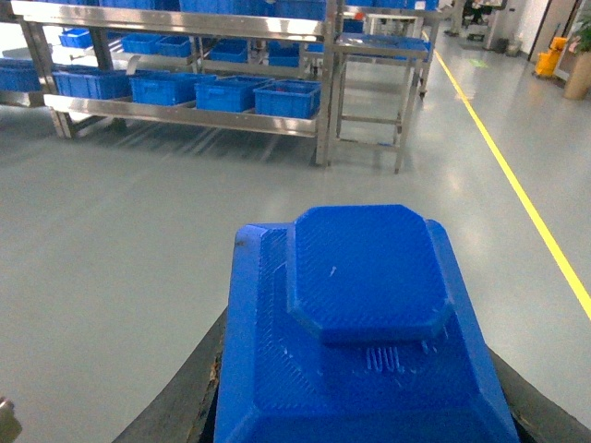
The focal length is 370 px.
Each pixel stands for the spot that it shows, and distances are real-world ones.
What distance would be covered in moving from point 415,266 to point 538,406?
0.033 m

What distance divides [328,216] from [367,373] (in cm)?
2.8

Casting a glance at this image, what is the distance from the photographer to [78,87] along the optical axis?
236.2cm

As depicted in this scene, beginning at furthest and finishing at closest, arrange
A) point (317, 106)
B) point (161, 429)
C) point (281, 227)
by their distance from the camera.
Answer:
point (317, 106) > point (281, 227) > point (161, 429)

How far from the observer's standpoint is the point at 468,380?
0.203 feet

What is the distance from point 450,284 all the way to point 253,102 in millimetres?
2577

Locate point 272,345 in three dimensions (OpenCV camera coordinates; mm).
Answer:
(-5, 19, 63)

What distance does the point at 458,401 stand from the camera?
60 millimetres

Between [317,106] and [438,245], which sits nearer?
[438,245]

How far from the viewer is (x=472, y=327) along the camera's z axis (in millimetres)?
70

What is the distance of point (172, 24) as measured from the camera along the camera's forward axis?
2024 millimetres

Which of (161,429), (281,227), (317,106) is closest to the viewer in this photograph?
(161,429)

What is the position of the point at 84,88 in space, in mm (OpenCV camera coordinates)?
(-1395, -910, 2354)

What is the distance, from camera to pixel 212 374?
0.064 metres

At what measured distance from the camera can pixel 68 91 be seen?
2.398 meters

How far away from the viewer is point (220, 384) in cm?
6.2

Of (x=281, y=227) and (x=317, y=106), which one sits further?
(x=317, y=106)

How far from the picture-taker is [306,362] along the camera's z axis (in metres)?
0.061

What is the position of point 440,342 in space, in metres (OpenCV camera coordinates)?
(0.024, 0.020, 0.065)
